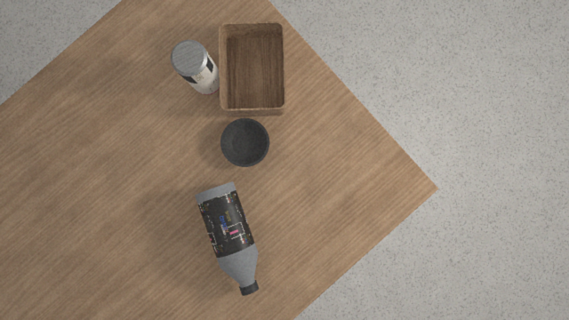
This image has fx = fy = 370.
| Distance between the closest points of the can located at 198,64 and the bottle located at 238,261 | 159 millimeters |
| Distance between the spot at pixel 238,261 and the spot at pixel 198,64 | 304 millimeters |
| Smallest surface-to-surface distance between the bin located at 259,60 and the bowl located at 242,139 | 6 millimeters |
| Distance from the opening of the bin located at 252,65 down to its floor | 65 millimeters |
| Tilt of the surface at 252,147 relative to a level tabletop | 0° |
